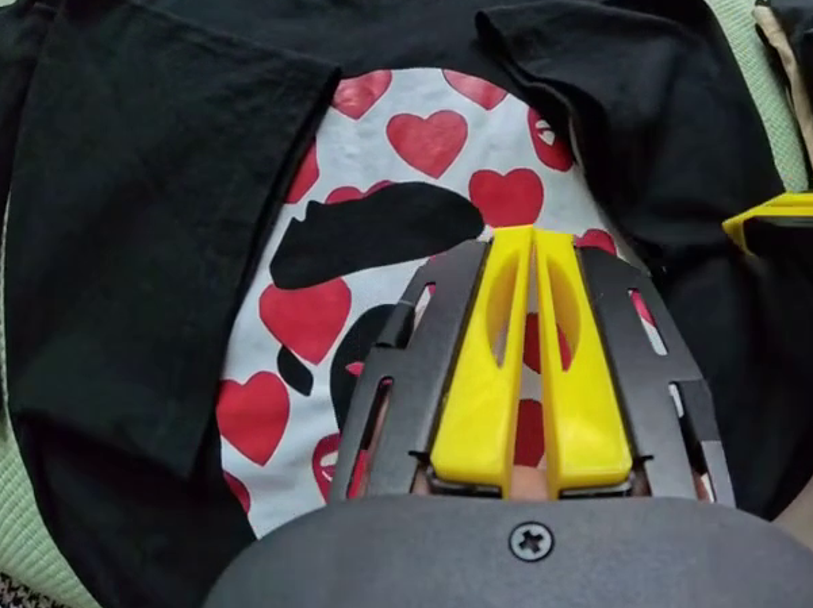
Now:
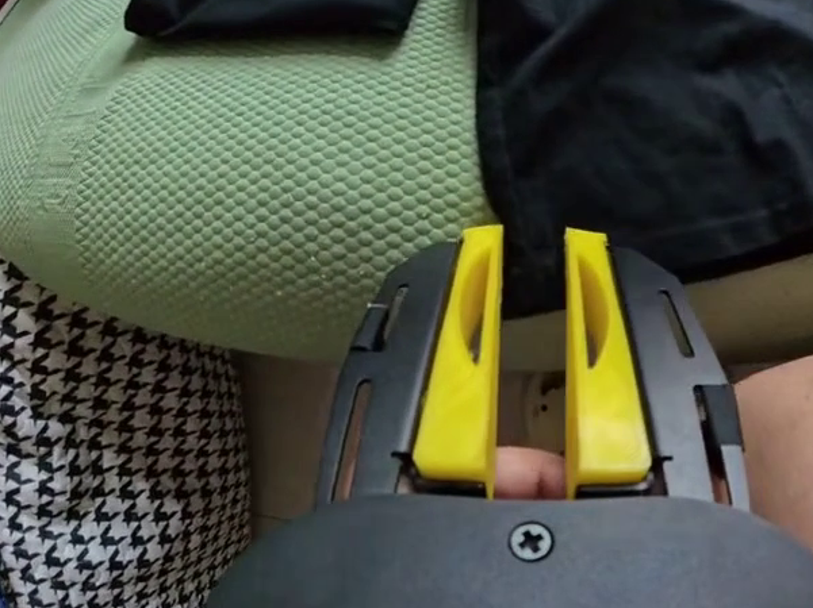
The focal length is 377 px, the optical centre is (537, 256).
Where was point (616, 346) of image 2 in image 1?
moved
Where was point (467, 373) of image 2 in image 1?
moved
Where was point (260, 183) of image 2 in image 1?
out of view
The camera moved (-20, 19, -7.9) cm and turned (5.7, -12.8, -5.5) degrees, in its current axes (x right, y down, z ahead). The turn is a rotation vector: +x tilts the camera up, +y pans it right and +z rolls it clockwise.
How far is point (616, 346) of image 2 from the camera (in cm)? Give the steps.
In image 1: it moved, so can't triangulate
Depth ~ 8.5 cm
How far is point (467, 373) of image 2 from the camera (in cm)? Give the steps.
In image 1: it moved, so can't triangulate
Depth ~ 7.8 cm
